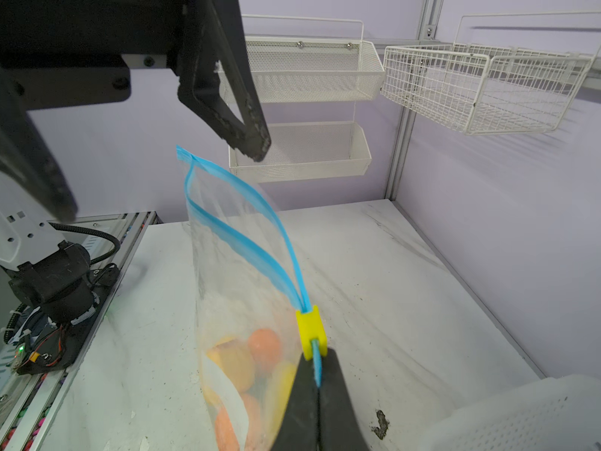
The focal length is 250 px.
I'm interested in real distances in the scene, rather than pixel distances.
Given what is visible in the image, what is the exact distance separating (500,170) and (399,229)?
0.907 ft

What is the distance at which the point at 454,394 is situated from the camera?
1.228ft

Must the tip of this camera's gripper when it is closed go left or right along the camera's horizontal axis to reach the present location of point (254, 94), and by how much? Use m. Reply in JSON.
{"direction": "left", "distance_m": 0.026}

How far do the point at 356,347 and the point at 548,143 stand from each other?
1.409 ft

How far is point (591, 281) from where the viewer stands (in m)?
0.33

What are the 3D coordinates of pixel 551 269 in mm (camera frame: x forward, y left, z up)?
(381, -399, -66)

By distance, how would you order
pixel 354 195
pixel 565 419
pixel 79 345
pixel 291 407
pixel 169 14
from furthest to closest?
pixel 354 195
pixel 79 345
pixel 565 419
pixel 169 14
pixel 291 407

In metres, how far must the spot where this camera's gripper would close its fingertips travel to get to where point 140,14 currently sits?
0.16

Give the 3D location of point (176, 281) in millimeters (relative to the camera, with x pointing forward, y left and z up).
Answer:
(552, 258, -109)

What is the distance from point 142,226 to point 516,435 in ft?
2.66

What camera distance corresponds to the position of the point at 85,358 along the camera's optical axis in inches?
16.96

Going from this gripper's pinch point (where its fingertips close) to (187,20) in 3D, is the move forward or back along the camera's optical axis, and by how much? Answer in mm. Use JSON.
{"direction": "forward", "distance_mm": 35}

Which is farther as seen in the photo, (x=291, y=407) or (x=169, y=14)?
(x=169, y=14)

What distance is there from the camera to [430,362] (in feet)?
1.34

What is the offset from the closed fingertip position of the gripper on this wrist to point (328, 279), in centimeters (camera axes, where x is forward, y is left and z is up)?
(45.4, -5.7, -6.1)

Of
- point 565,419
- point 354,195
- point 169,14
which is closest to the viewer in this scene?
point 169,14

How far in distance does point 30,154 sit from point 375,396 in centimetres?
43.7

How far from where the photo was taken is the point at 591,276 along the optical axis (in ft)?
1.09

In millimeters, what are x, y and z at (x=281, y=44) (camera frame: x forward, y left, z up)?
(545, 39, 370)

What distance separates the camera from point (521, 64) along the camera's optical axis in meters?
0.36

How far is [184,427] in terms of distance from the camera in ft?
1.17

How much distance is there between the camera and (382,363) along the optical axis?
412 millimetres

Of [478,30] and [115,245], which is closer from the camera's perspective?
[478,30]

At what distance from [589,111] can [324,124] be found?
0.48 metres

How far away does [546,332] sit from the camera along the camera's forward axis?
39.8 centimetres

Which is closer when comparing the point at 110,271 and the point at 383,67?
the point at 383,67

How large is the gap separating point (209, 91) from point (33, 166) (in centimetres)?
10.2
